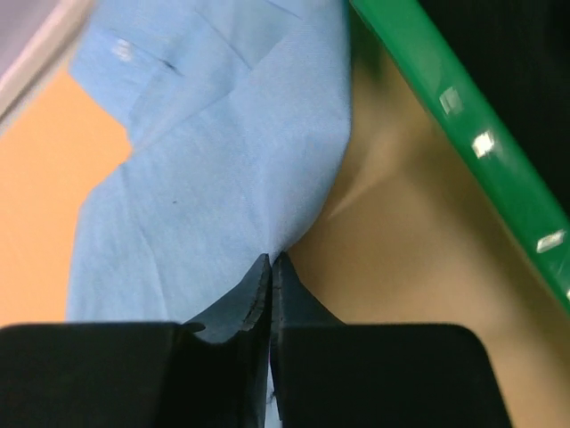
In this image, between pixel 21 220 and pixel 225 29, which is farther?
pixel 21 220

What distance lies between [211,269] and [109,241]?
0.067 meters

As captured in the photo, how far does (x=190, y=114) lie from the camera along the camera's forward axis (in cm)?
17.9

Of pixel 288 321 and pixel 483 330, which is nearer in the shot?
pixel 288 321

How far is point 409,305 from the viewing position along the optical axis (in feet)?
0.522

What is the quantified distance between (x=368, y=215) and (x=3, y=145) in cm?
23.9

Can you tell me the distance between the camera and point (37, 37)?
207 millimetres

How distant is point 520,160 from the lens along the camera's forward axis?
0.090 m

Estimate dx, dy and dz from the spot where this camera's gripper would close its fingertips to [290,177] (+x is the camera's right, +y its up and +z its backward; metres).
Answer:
(0.007, 0.036, -0.007)

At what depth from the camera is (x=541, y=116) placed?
13.1cm

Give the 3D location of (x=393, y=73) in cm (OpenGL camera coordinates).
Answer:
(4.7, 6.3, -15.5)

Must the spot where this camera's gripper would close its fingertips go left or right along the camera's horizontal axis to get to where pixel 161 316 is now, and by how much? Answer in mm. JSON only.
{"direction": "left", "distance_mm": 63}

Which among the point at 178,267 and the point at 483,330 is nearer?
the point at 483,330

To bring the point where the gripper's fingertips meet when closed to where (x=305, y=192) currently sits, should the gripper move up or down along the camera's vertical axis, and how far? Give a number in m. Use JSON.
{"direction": "up", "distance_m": 0.030}

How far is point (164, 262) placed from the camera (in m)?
0.190

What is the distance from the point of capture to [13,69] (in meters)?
0.215

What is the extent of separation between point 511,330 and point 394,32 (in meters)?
0.129

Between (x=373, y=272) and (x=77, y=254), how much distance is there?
0.564 feet

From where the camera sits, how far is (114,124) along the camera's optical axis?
20.1cm

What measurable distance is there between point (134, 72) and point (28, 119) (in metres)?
0.088

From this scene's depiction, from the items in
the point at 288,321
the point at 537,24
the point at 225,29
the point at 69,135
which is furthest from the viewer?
the point at 69,135

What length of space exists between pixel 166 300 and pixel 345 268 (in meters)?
0.098

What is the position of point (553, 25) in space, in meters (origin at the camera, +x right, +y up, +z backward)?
(0.098, 0.070, -0.128)

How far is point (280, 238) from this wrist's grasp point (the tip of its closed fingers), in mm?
14

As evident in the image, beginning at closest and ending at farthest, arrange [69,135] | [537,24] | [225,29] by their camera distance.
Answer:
[537,24], [225,29], [69,135]

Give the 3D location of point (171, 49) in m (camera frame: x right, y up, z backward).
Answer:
(-0.060, 0.087, -0.182)

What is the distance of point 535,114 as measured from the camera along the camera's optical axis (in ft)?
0.433
